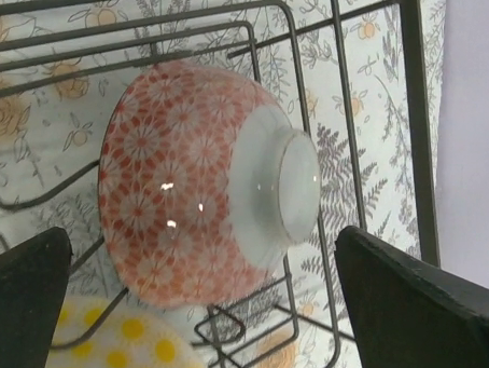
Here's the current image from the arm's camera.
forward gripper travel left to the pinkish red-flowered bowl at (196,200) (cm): 2.0
